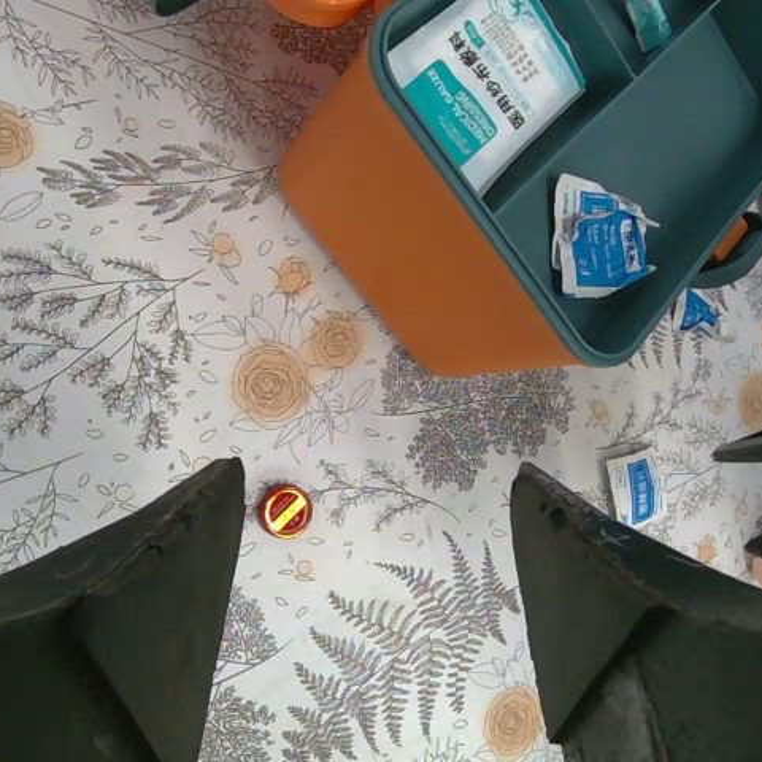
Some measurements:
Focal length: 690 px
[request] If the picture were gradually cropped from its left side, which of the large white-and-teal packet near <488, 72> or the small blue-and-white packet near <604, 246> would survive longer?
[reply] the small blue-and-white packet
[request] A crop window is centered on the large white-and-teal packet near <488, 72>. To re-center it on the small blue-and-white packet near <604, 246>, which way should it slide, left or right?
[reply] right
